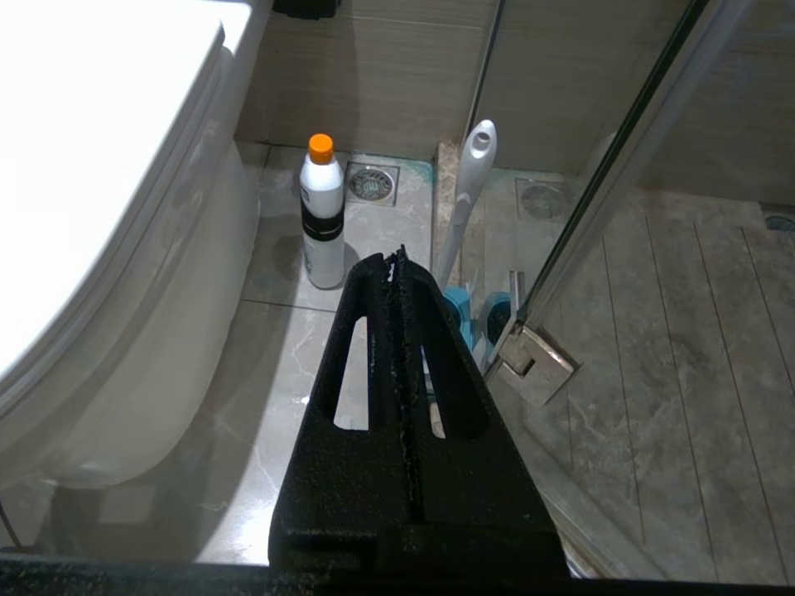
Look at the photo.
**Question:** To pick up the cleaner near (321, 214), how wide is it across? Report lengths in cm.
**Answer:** 5.9 cm.

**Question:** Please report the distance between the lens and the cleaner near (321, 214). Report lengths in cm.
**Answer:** 74.5 cm.

